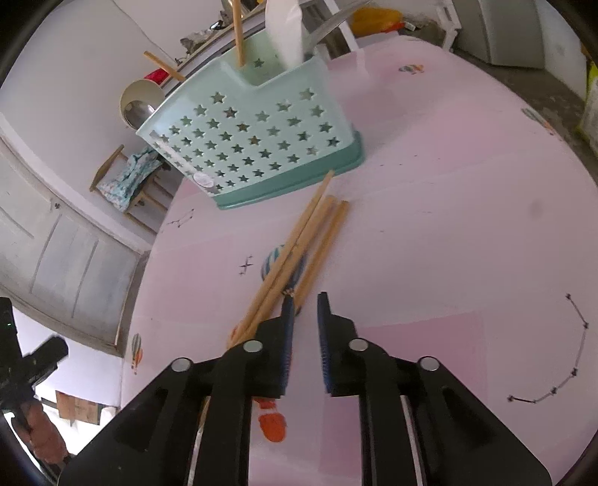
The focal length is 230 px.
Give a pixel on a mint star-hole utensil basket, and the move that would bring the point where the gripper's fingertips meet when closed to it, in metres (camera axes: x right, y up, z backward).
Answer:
[258, 138], offset (-0.041, 0.127, -0.047)

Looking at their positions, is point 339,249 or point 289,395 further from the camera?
point 339,249

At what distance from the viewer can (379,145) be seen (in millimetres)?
201

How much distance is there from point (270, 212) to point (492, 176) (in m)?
0.20

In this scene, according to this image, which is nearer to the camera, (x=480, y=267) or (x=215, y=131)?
(x=480, y=267)

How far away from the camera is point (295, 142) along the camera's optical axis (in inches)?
7.07

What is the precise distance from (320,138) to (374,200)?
0.224ft

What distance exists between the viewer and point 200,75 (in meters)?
0.12

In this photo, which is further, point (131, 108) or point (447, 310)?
point (131, 108)

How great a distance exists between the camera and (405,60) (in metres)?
0.28

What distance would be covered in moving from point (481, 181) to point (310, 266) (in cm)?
15.1

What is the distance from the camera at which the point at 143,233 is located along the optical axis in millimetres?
1341

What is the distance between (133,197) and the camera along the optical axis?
1.01 meters

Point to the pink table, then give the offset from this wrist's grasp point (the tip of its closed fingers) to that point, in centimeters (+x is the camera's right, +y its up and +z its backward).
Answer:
(449, 232), offset (9.5, 4.6, -0.2)

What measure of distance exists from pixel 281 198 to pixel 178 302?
163 mm

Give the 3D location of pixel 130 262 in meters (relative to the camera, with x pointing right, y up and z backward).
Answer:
(-1.387, -0.130, -1.422)

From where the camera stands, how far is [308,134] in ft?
0.57

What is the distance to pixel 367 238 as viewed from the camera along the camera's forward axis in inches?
6.27

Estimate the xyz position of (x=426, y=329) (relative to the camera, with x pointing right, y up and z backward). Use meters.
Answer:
(0.069, -0.048, -0.112)
